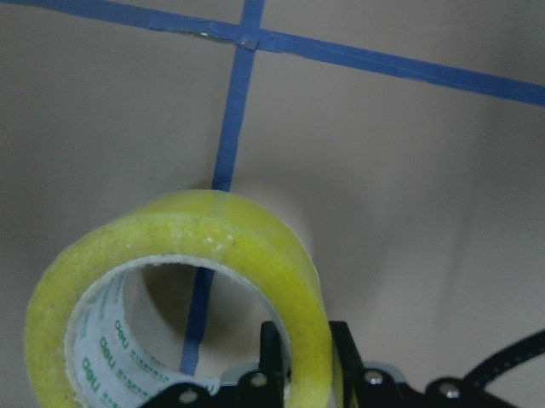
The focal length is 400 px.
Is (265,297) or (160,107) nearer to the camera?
(265,297)

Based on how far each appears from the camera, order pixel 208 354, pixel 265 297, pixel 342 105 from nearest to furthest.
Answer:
pixel 265 297
pixel 342 105
pixel 208 354

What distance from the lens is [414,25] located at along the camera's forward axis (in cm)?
19.4

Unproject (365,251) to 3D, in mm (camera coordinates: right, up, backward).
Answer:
(49, -25, -212)

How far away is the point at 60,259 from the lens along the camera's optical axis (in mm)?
132

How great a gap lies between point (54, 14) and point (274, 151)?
130 millimetres

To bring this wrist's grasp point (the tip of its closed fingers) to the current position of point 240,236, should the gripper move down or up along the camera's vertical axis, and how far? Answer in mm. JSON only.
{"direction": "up", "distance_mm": 48}

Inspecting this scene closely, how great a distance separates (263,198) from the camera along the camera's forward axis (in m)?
0.209

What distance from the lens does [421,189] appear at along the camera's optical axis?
0.206 m

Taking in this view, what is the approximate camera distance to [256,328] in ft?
0.720

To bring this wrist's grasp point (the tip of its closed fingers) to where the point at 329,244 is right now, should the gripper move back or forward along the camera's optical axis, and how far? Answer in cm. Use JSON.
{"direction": "forward", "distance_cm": 5.1}

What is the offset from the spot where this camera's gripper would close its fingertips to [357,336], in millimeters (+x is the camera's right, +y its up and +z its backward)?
(34, -15, -58)

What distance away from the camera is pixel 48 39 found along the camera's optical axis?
200mm

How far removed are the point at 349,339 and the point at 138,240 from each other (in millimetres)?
81

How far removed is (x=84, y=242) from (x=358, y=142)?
0.136m

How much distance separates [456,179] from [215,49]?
0.460 feet

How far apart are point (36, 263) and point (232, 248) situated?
0.491 ft

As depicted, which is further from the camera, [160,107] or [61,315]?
[160,107]

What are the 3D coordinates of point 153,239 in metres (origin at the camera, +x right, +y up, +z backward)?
(-0.038, -0.011, -0.126)

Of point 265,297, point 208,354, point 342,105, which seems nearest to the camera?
point 265,297

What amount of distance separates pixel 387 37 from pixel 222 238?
0.137 meters

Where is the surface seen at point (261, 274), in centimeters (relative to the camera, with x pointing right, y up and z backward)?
(-0.4, -2.3, -13.0)

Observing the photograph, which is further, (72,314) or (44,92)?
(44,92)

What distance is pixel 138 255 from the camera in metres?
0.127

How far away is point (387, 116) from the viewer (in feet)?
0.659

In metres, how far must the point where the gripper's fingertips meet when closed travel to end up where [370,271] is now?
0.070

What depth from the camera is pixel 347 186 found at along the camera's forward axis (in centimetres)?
20.7
